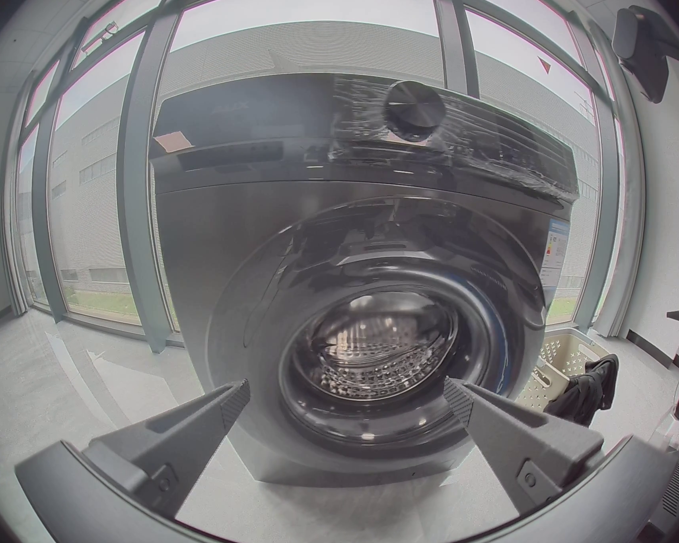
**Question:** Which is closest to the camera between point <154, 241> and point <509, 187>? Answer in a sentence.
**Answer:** In the comparison between point <154, 241> and point <509, 187>, the closer to the camera is point <509, 187>.

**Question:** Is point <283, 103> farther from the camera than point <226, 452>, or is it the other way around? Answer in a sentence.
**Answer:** Checking point <283, 103> against point <226, 452>, the farther from the camera turns out to be point <226, 452>.

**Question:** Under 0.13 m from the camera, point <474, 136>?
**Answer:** no

